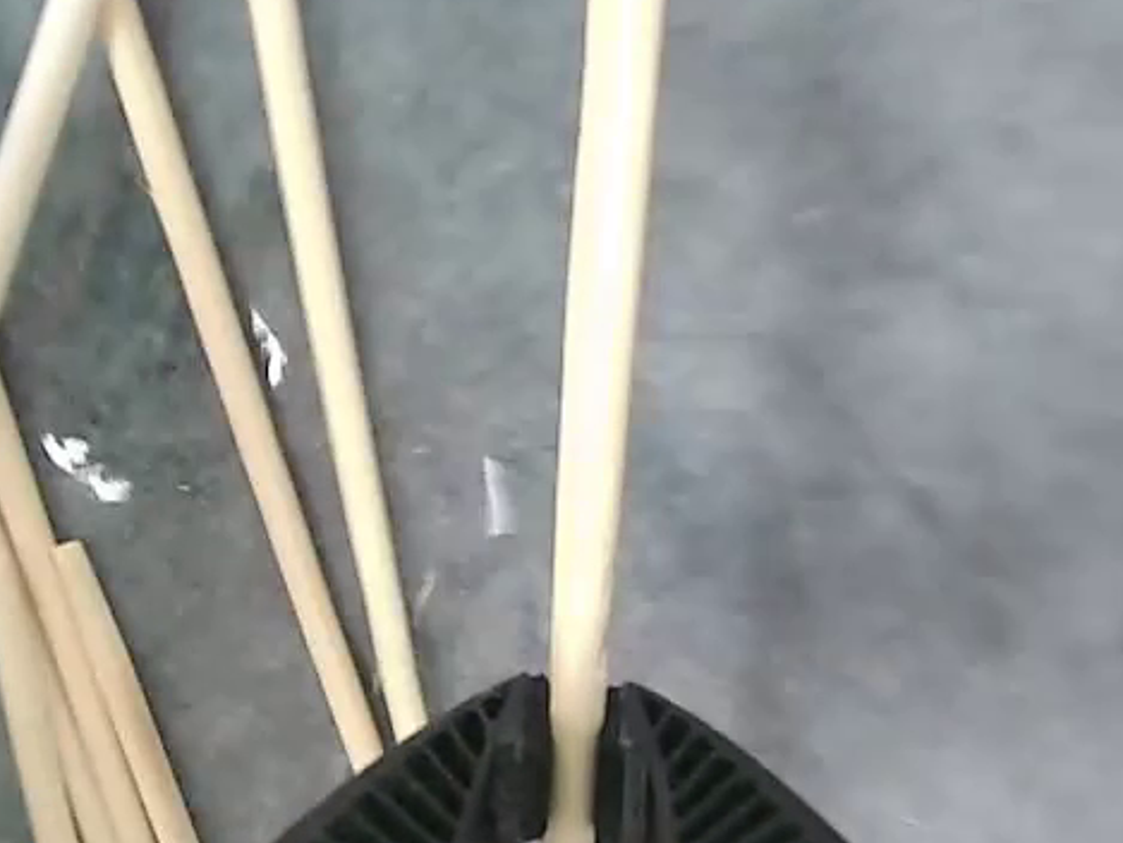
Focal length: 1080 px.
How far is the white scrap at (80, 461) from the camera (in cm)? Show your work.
Real size ≈ 1.4 cm
Edges: (51, 434), (122, 501)
Size in the image = √((122 - 51)² + (501 - 434)²) = 98 px
Distance from the camera = focal length · real size / size in the image = 1080 · 1.4 / 98 = 15.4 cm
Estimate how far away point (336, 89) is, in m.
0.147
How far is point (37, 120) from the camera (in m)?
0.146
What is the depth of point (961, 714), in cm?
17.4
